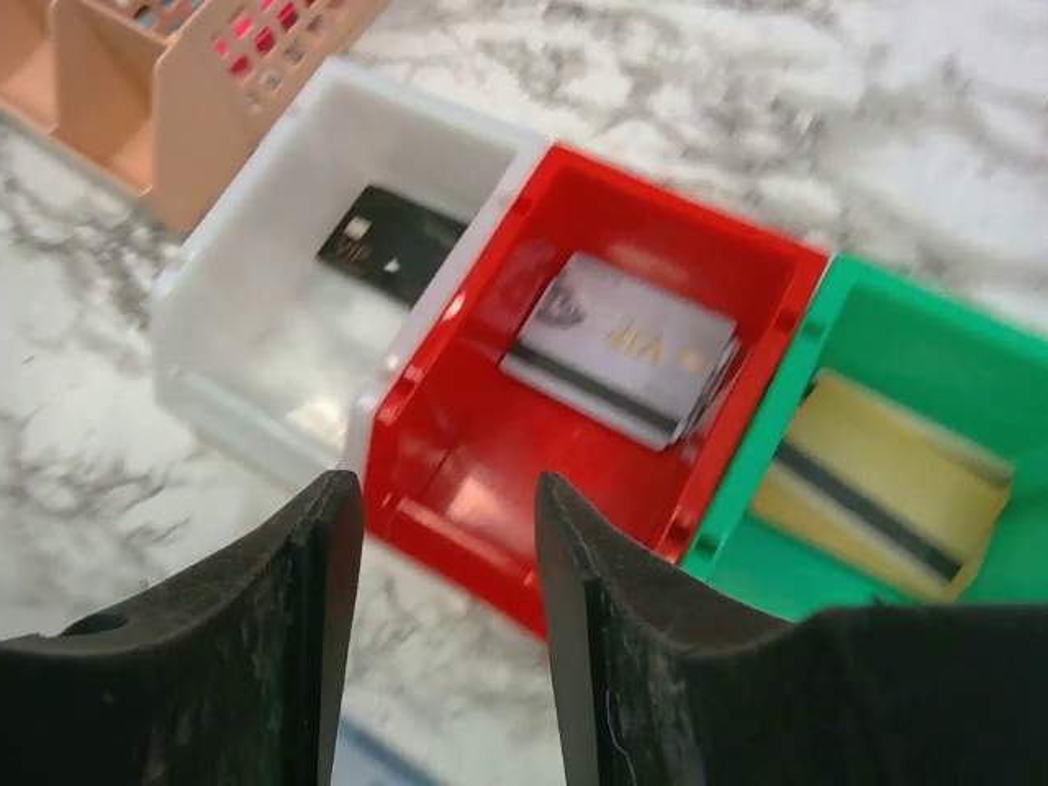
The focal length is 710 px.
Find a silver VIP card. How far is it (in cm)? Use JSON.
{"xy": [623, 347], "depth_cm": 33.4}
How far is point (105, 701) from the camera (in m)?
0.051
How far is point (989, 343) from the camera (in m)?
0.245
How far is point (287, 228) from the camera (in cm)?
35.3
